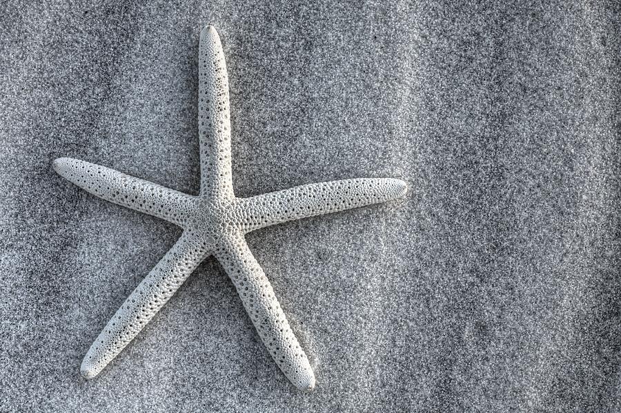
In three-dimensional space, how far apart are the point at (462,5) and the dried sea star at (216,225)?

9.7 centimeters

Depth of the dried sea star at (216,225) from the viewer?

22.9 centimeters

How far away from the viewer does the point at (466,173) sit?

24.1 centimeters

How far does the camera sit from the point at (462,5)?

24.3 centimeters

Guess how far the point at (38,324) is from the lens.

23.8 centimeters

